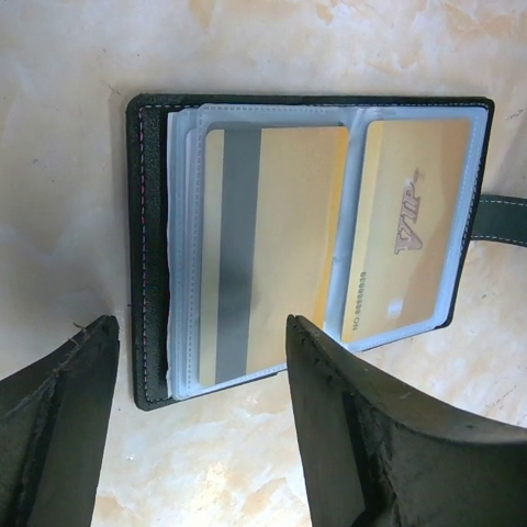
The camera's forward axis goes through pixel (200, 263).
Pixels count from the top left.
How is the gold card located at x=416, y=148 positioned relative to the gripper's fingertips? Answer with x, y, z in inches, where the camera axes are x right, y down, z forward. (3.2, -2.4, 1.0)
